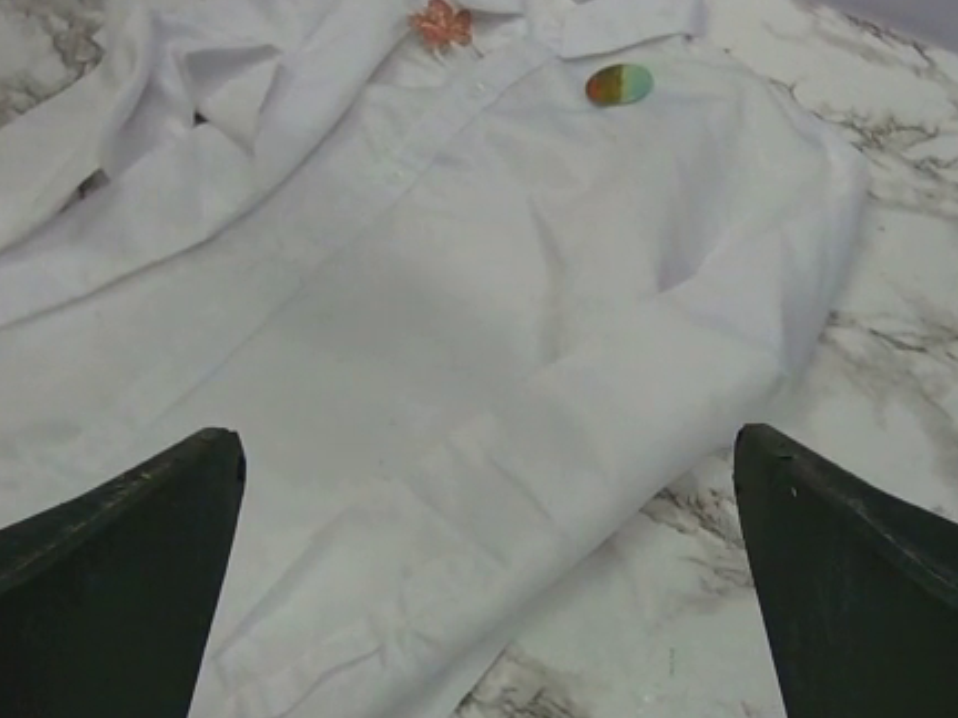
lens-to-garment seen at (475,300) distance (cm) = 49.8
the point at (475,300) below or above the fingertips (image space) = above
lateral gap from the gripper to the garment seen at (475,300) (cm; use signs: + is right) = -1.6
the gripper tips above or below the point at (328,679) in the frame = above
